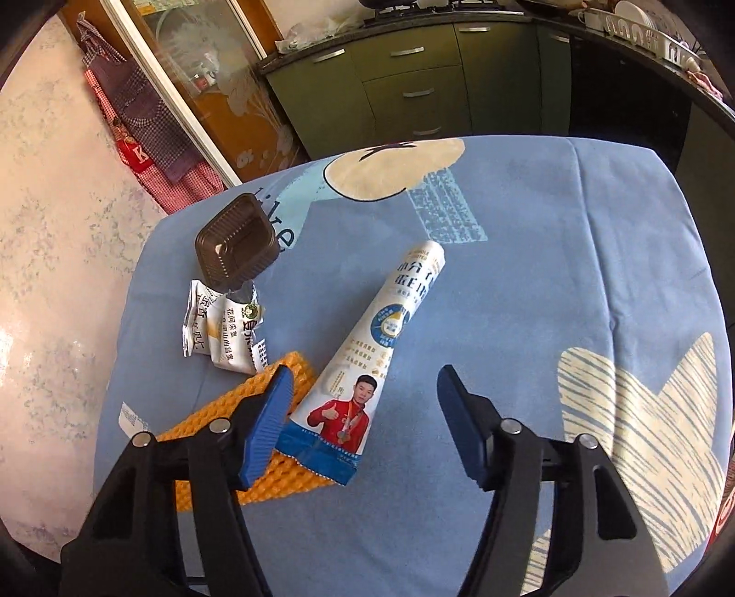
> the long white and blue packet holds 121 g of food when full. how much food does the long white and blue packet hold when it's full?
it holds 121 g when full.
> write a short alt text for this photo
a gripper reaches over a blue-covered table holding a long printed packet, an orange textured cloth, wrappers and a small brown tray.
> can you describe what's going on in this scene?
a gripper with two dark fingers is held over a table covered in a blue patterned cloth, with some packaging, an empty brown tray and an orange textured cloth on it. behind the table there's a kitchen with green cabinets, and some aprons or cloths hang on the left.
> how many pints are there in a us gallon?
8 pints
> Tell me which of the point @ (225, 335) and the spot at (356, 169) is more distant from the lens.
the spot at (356, 169)
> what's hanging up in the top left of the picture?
it's some checkered fabric in red and dark purple, which looks like aprons or kitchen cloths.
